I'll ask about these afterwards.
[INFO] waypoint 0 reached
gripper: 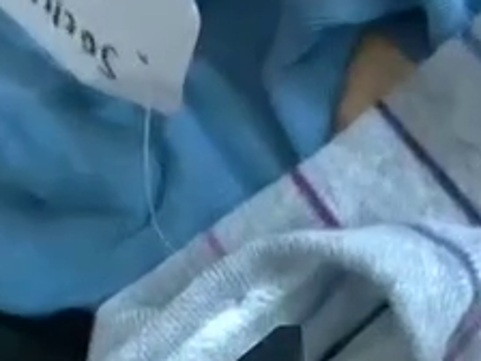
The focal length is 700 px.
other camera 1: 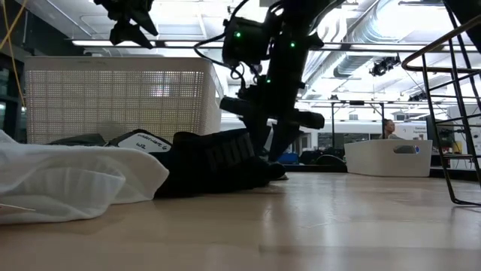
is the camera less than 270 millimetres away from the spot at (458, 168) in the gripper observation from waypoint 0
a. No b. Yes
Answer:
b
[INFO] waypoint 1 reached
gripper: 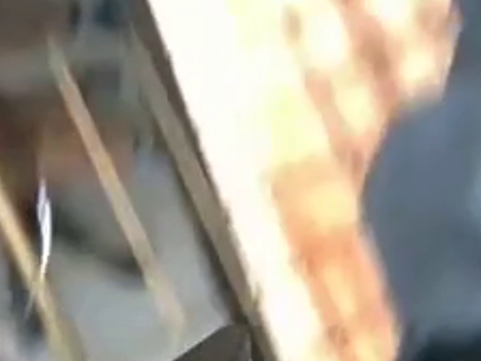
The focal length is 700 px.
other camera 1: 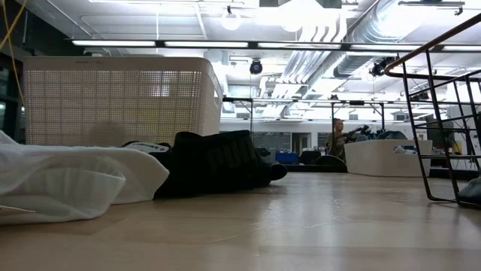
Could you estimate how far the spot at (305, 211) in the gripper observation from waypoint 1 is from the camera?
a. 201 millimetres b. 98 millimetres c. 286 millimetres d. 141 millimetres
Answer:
c
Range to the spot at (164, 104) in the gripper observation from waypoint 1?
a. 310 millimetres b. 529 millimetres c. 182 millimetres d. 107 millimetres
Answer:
a
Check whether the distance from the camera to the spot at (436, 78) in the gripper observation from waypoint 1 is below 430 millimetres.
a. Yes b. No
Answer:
a
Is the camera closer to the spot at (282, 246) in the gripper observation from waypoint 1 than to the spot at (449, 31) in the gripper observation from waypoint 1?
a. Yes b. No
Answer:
b
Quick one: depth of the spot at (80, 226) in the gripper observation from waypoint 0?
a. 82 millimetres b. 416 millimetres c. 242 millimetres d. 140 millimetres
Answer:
d
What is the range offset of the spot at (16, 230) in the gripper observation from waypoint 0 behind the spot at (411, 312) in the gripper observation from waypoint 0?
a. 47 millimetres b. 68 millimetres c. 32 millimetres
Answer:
c
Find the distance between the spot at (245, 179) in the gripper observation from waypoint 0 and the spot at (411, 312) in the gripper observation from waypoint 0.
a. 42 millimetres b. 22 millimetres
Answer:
a
